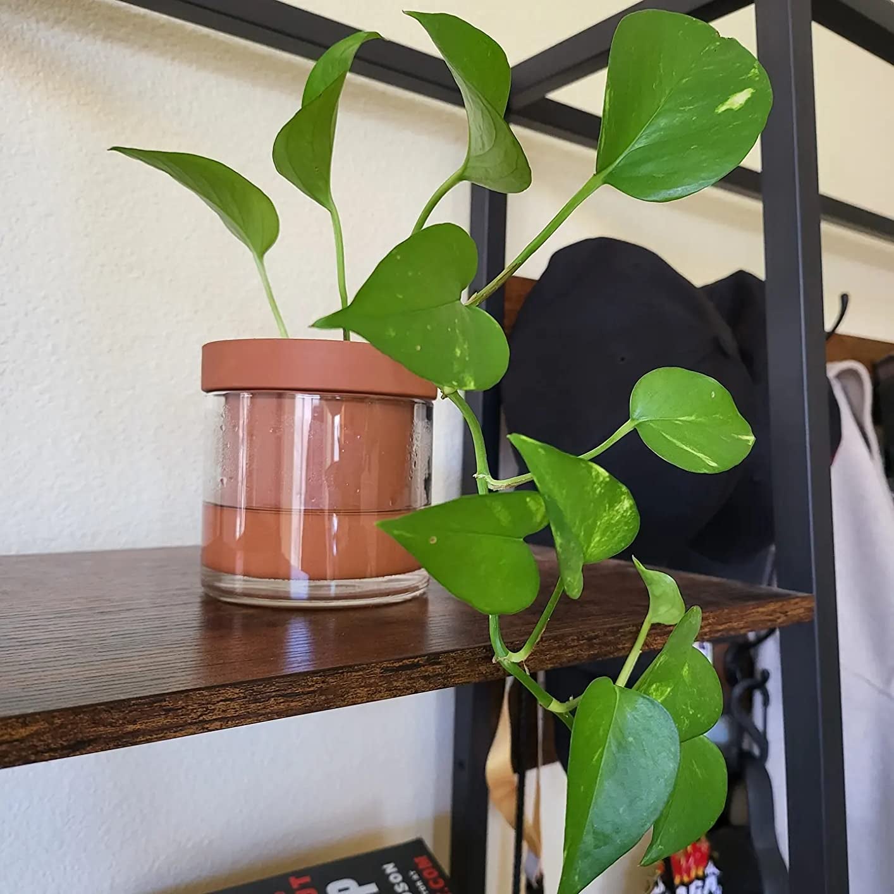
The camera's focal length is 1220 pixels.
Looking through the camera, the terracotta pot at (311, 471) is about 67.7 centimetres away.
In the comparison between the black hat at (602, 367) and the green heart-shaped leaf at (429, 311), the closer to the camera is the green heart-shaped leaf.
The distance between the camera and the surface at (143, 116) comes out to 88.0 centimetres.
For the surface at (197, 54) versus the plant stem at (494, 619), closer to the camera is the plant stem at (494, 619).
